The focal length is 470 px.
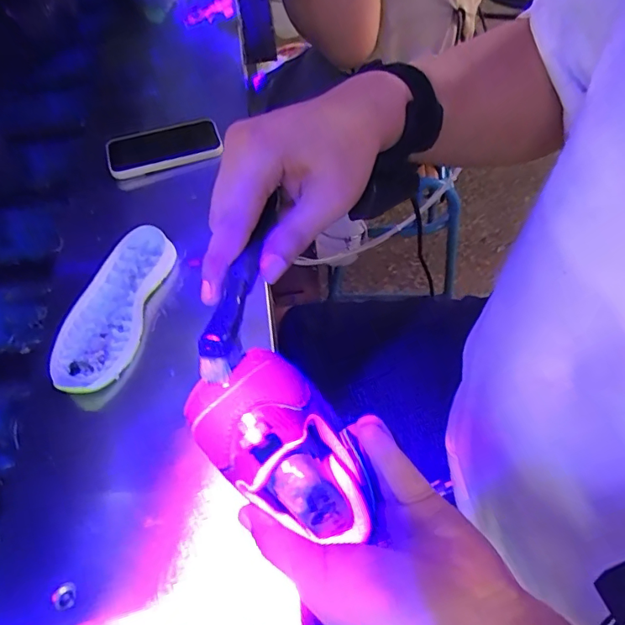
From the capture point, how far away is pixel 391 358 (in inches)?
23.71

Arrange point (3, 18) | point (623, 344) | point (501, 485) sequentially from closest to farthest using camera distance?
point (623, 344) → point (501, 485) → point (3, 18)

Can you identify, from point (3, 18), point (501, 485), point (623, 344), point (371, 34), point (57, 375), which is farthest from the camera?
point (3, 18)

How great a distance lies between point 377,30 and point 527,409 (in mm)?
538

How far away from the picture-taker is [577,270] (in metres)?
0.281

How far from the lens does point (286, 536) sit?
0.782 feet

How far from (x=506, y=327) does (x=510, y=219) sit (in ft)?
4.498

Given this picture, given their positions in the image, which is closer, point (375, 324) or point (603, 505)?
point (603, 505)

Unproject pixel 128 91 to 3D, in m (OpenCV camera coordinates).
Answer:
(-0.305, -0.365, 0.784)

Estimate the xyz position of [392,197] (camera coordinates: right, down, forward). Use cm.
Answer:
(6.1, -8.8, 36.3)

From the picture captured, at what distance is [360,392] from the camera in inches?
22.95

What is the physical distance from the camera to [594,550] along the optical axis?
0.267 m

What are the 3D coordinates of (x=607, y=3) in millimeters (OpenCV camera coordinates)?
(188, -196, 302)

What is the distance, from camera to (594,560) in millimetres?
267

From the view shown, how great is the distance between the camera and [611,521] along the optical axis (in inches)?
10.11

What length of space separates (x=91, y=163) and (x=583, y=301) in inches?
29.25

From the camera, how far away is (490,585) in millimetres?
202

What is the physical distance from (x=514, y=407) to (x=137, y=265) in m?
0.421

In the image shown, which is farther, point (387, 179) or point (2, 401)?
point (2, 401)

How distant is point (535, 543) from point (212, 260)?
274mm

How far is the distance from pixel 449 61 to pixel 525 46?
6.3 centimetres

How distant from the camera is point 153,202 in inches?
26.46
